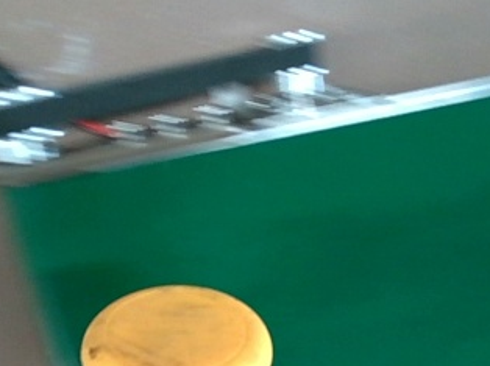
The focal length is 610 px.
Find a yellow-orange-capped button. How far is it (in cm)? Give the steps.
Position in the image: (173, 352)
Endpoints: (81, 351), (272, 351)
Size in the image = 272 - 81 = 191 px
Physical size ≈ 3.9 cm
Depth = focal length * physical size / size in the image = 610 * 3.9 / 191 = 12.5 cm
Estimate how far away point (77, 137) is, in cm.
19.4
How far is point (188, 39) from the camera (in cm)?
24.8
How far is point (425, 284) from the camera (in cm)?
22.4
